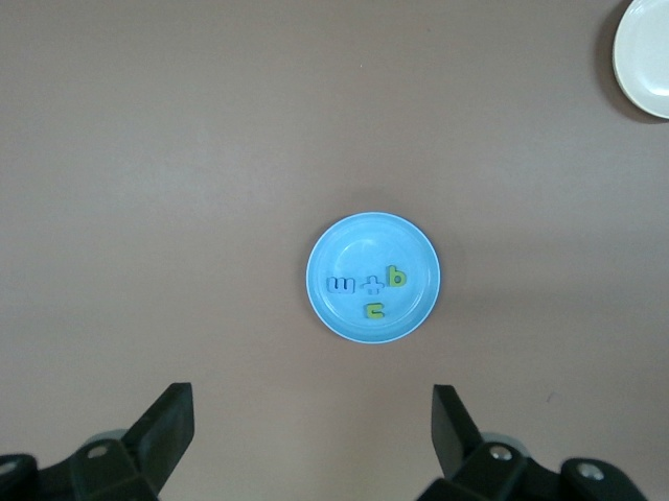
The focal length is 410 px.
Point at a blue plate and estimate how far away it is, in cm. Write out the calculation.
Pixel: (372, 268)
Endpoints: (306, 277), (439, 277)
Apparent span = 439 − 306 = 133 px
Actual span ≈ 19.8 cm
Depth = focal length × actual span / apparent span = 410 × 19.8 / 133 = 61.0 cm
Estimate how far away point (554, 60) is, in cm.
58.9
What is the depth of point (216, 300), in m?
0.64
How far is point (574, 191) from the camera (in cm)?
61.6
